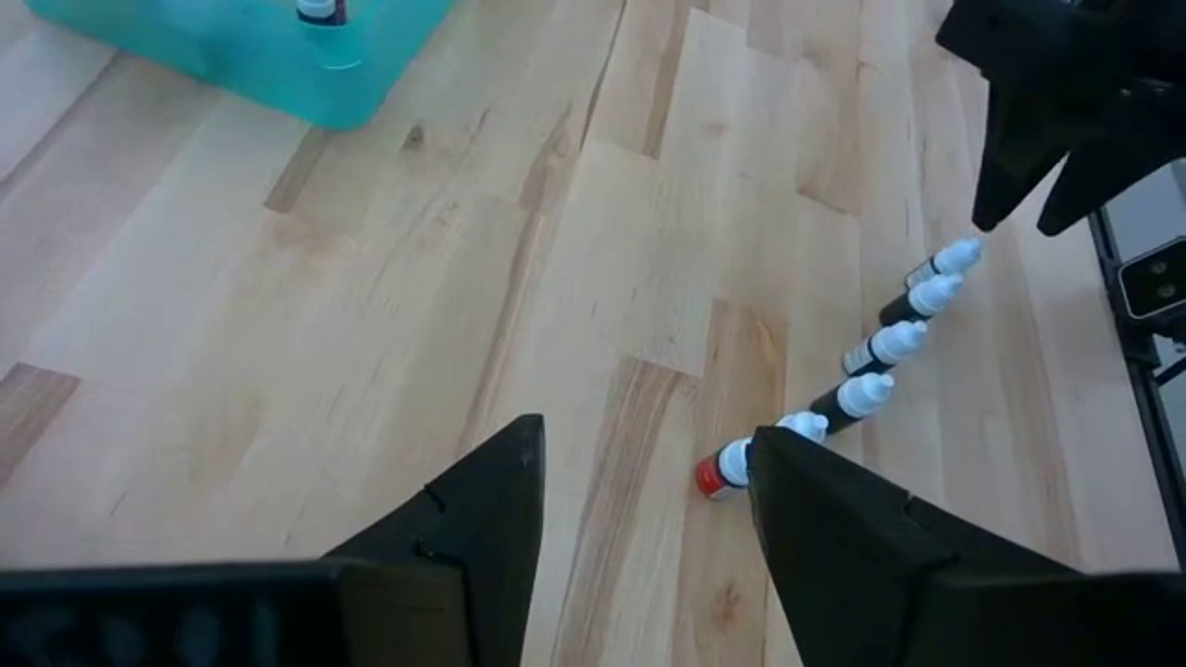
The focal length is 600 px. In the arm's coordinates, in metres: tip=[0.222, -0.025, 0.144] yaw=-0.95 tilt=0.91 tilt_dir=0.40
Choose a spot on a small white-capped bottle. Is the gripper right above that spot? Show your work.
Small white-capped bottle: pixel (723, 469)
Going straight down, the gripper lands at: (521, 573)
Gap right in the picture ≈ 0.075 m
Gap up in the picture ≈ 0.039 m
Picture right, in the arm's axes = (cos(yaw), sin(yaw)) = (cos(-0.95), sin(-0.95)) = (0.582, -0.813)
Picture up, in the arm's axes = (-sin(yaw), cos(yaw)) = (0.813, 0.582)
Move = gap right × picture right + gap up × picture up = 0.075 × (0.582, -0.813) + 0.039 × (0.813, 0.582) = (0.075, -0.038) m
New position = tip + move = (0.222, -0.025) + (0.075, -0.038) = (0.297, -0.063) m
Length of the move = √(0.075² + (-0.038)²) = 0.084 m
Lined up (within 0.02 m)? 0.084 ≥ 0.02, so no
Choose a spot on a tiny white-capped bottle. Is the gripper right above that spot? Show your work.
Tiny white-capped bottle: pixel (957, 258)
Going straight down, the gripper lands at: (521, 573)
Gap right in the picture ≈ 0.219 m
Gap up in the picture ≈ 0.162 m
Picture right, in the arm's axes = (cos(yaw), sin(yaw)) = (cos(-0.95), sin(-0.95)) = (0.582, -0.813)
Picture up, in the arm's axes = (-sin(yaw), cos(yaw)) = (0.813, 0.582)
Move = gap right × picture right + gap up × picture up = 0.219 × (0.582, -0.813) + 0.162 × (0.813, 0.582) = (0.259, -0.084) m
New position = tip + move = (0.222, -0.025) + (0.259, -0.084) = (0.481, -0.109) m
Length of the move = √(0.259² + (-0.084)²) = 0.272 m
Lined up (within 0.02 m)? 0.272 ≥ 0.02, so no
